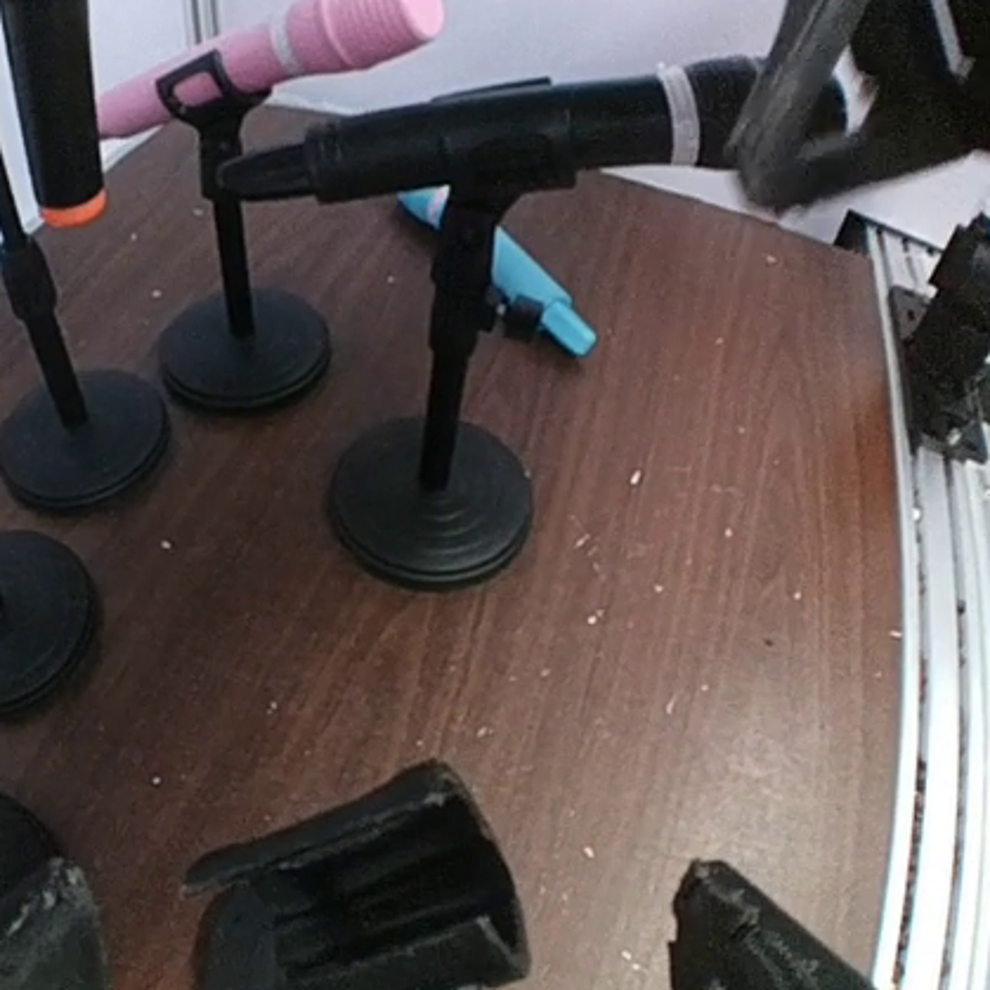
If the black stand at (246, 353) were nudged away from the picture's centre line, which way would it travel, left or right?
left

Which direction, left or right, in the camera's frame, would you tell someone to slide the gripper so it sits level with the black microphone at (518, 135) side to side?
right

